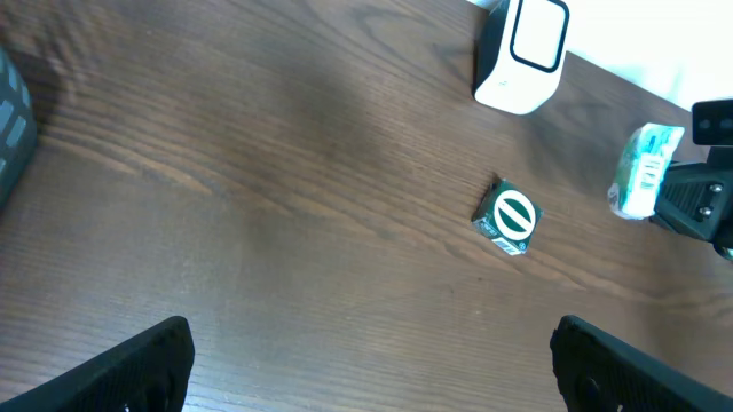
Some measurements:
Question: is the mint-green packet at (653, 143) more right than the gripper fingers
Yes or no?
Answer: Yes

Question: In this picture, how far from the camera is the mint-green packet at (653, 143) (centimeters)? Reply in plain English.
Answer: Its depth is about 29.0 centimetres.

